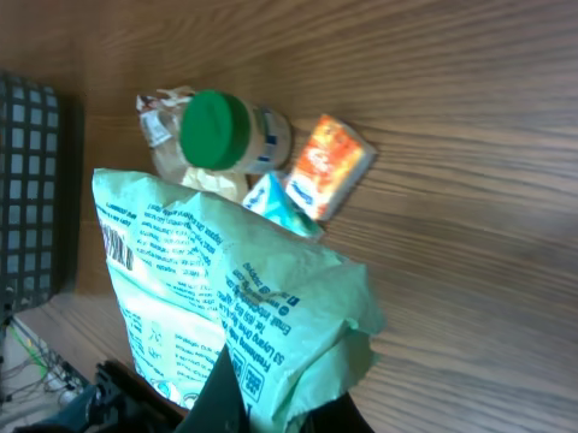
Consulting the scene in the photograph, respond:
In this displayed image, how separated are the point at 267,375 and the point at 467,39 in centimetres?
29.6

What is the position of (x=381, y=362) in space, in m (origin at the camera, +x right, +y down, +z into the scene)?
(0.077, 0.122, 0.324)

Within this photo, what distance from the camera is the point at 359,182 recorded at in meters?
0.334

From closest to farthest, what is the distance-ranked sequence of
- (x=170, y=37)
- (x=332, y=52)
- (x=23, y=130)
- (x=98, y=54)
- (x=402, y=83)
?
(x=402, y=83), (x=332, y=52), (x=170, y=37), (x=23, y=130), (x=98, y=54)

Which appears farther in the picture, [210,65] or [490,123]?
[210,65]

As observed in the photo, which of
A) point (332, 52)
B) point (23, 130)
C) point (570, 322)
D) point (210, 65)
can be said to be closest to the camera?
point (570, 322)

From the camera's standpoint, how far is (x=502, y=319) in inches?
10.60

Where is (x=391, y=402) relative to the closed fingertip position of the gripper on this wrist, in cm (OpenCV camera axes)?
(8.5, 11.8, 22.4)

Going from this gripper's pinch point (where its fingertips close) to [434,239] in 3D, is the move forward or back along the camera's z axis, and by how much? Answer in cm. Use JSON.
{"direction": "forward", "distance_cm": 20.2}

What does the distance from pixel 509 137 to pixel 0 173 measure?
60.0 cm

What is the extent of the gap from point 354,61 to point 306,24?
68mm

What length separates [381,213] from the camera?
0.322 m

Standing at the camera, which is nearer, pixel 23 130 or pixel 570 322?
pixel 570 322

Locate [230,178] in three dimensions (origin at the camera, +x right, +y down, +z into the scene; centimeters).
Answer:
(-5.9, -3.8, 39.8)

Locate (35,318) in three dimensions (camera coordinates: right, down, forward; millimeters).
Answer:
(-494, 199, 756)

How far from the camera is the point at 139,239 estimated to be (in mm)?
109

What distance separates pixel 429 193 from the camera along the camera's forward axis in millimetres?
298

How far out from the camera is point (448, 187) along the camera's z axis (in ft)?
0.949

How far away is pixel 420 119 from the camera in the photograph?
30.1 centimetres

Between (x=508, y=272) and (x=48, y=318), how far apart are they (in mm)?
761

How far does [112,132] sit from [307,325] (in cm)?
58.9

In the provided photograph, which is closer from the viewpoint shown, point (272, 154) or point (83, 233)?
point (272, 154)

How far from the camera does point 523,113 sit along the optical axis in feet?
0.851

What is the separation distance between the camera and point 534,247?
10.12 inches

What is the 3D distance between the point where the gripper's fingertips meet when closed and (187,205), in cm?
4.7

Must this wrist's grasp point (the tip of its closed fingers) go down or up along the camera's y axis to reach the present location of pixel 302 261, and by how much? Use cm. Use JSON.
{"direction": "up", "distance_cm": 2.5}

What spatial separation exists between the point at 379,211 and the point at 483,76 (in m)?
0.123
